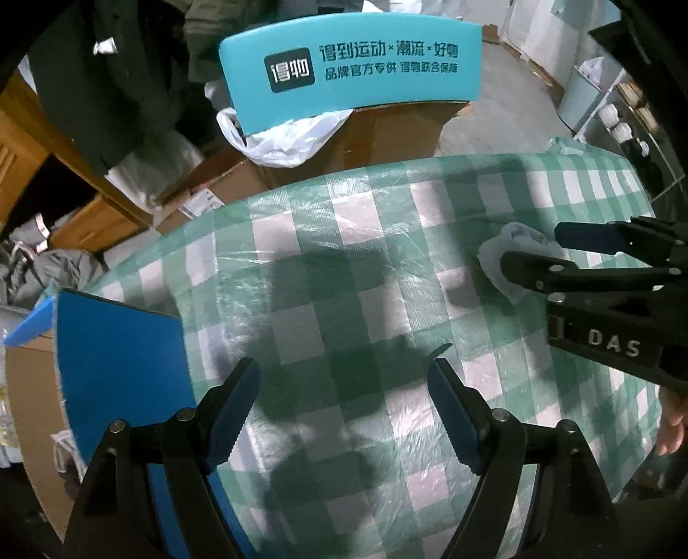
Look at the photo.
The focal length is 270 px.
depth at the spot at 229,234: 176 millimetres
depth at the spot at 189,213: 469 millimetres
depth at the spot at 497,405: 162 millimetres
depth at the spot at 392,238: 182 millimetres
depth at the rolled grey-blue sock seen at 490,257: 158 millimetres
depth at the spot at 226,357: 159 millimetres
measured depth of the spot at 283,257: 176 millimetres
